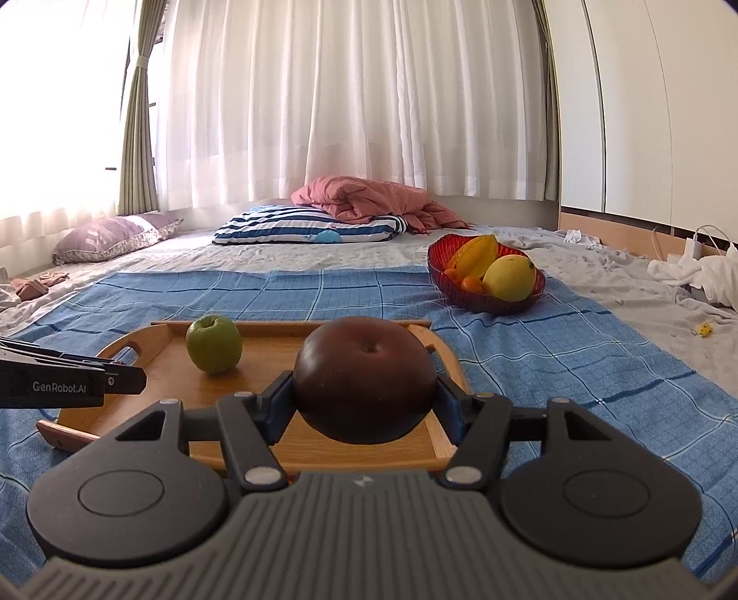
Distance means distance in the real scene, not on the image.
Prompt: Distance from the spot at pixel (95,332) to the spot at pixel (297,137)?
Response: The estimated distance from the spot at pixel (95,332) to the spot at pixel (297,137) is 1.49 meters.

Prompt: What is the true 3D distance from the spot at pixel (564,331) to the spot at pixel (123,411)?
Response: The straight-line distance between the spot at pixel (564,331) and the spot at pixel (123,411) is 0.55 meters.

Prompt: Distance between the spot at pixel (398,146) and the spot at pixel (317,143) please
Response: The distance of the spot at pixel (398,146) from the spot at pixel (317,143) is about 0.42 meters.

Prompt: Along the viewing direction, how far away is the spot at pixel (317,143)?
Response: The estimated depth of the spot at pixel (317,143) from the camera is 1.64 meters.

Prompt: What depth does the camera see the spot at pixel (123,411) at?
Response: The depth at the spot at pixel (123,411) is 0.25 meters.

Prompt: Distance from camera to the spot at pixel (398,146) minus distance to the spot at pixel (95,332): what is it?
Response: The depth of the spot at pixel (398,146) exceeds that of the spot at pixel (95,332) by 1.24 meters.

